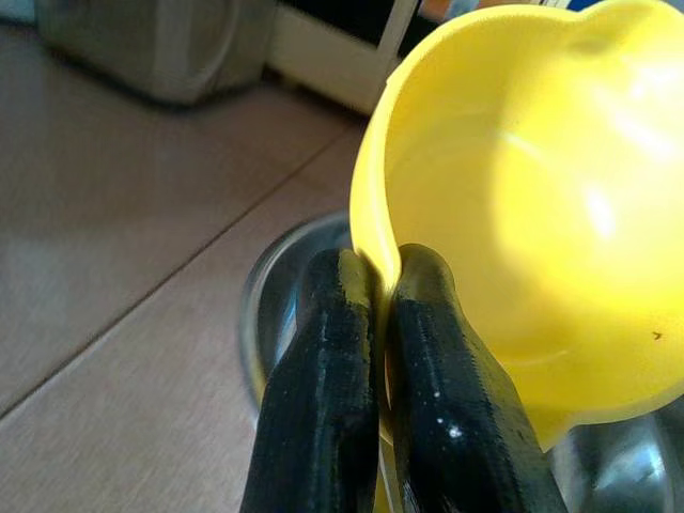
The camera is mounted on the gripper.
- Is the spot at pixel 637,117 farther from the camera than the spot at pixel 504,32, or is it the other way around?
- the spot at pixel 637,117
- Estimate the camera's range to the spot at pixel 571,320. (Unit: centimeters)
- approximately 15.0 cm
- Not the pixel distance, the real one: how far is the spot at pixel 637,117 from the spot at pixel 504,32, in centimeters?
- approximately 6.4 cm
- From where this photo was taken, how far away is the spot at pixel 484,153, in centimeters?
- approximately 15.8 cm
